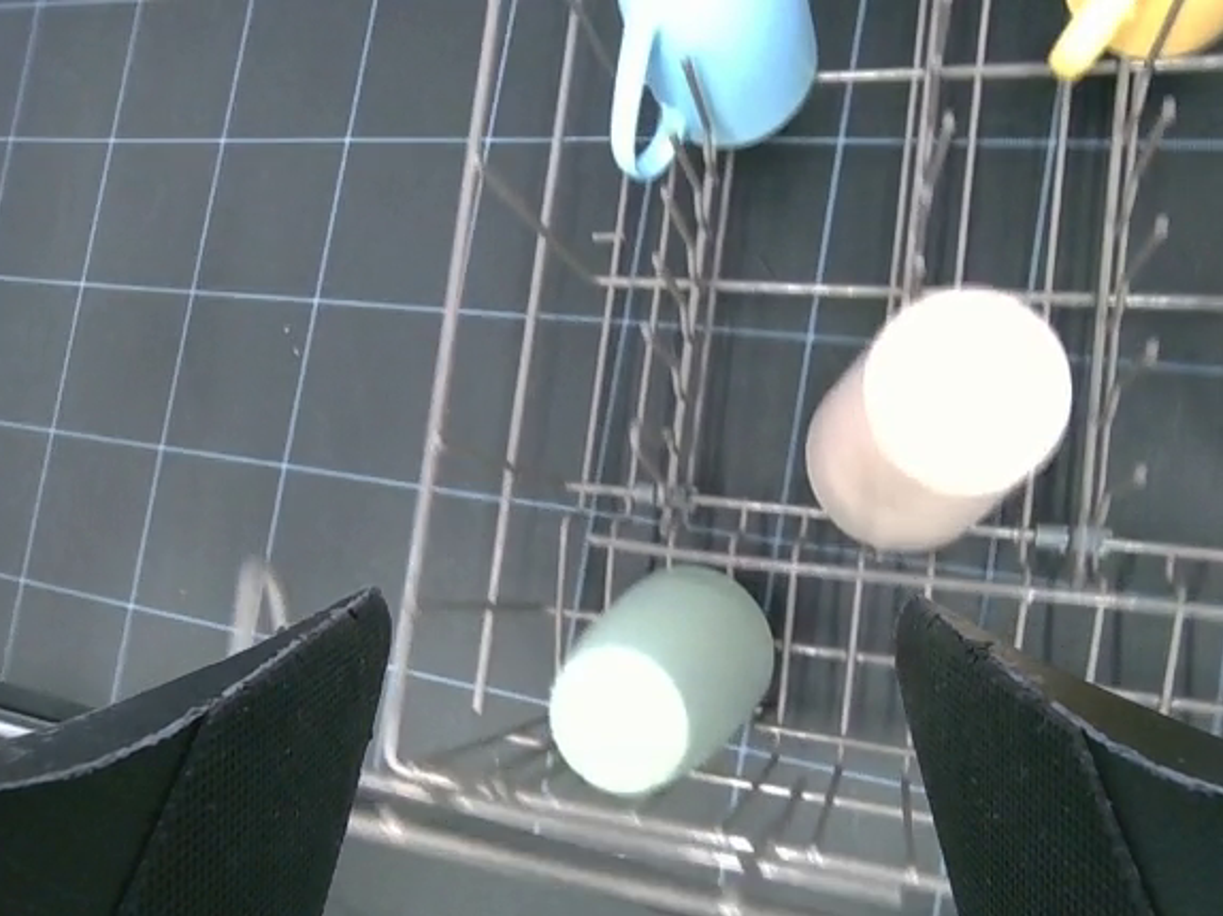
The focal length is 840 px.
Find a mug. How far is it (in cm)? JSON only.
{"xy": [748, 47], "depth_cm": 35.1}
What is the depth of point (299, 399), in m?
0.532
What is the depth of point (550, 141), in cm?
49.6
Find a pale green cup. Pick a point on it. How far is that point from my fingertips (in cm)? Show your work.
Where the fingertips would meet: at (639, 611), depth ≈ 14.9 cm
Pale green cup: at (659, 682), depth ≈ 28.6 cm
Forward = object depth − fingertip depth = 28.6 − 14.9 = 13.7 cm
Right of the fingertips ≈ 0.4 cm
Down from the fingertips ≈ 4.1 cm
Total distance = √(forward² + right² + down²) = √(13.7² + 0.4² + 4.1²) = 14.3 cm
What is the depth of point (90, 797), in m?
0.071
